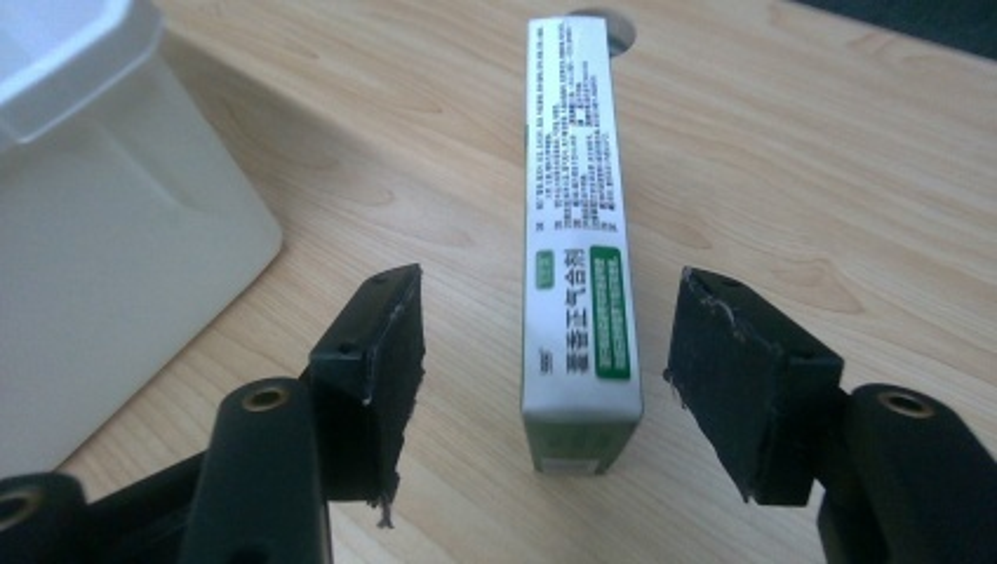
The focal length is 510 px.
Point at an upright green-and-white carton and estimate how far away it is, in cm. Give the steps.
Pixel: (577, 236)
Opposite edges: (525, 245), (626, 245)
Size in pixels = 626 - 525 = 101 px
Actual size ≈ 2.6 cm
Distance from the camera = focal length × actual size / size in pixels = 510 × 2.6 / 101 = 13.1 cm
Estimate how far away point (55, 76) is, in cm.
12.9
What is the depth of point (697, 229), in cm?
24.3
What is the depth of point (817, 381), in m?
0.07
